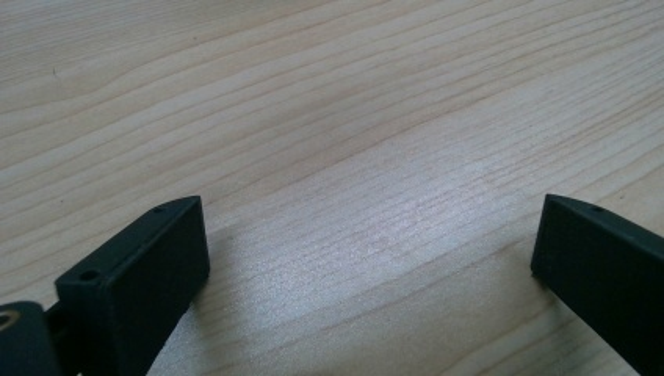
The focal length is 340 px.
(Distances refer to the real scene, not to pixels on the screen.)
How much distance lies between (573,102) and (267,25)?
14.4cm

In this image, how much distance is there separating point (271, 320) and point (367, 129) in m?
0.08

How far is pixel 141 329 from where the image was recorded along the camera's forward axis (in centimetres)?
6.4

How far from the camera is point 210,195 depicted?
0.13 m

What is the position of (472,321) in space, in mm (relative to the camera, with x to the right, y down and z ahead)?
(44, 42, 107)

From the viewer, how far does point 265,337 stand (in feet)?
0.35

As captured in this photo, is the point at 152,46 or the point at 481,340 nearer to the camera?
the point at 481,340

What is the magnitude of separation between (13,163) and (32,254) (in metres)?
0.04

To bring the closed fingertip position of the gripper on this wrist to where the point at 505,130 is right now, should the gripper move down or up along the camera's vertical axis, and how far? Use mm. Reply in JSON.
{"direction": "up", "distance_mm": 31}

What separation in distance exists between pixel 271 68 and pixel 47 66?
109 mm

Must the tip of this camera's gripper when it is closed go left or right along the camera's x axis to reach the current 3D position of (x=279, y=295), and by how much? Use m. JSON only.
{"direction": "left", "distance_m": 0.027}

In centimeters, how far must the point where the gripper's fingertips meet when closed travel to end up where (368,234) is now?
1.1

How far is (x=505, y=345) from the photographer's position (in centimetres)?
10.4

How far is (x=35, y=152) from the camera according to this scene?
0.14m

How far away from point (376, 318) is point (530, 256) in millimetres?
57

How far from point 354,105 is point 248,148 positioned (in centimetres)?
4.8

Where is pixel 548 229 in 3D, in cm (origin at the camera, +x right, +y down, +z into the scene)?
(5.4, 1.0, 8.4)

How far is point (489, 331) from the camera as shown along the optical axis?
0.11m

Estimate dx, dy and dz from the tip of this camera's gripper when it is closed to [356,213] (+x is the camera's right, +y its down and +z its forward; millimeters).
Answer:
(-1, 2, 10)

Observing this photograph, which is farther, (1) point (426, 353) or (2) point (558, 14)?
(2) point (558, 14)

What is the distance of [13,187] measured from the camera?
0.435ft

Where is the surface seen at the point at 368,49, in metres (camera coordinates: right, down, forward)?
(0.017, -0.065, 0.159)

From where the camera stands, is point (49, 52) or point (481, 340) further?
point (49, 52)

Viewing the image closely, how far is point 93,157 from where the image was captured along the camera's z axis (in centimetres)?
13.8

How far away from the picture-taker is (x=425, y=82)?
0.492ft
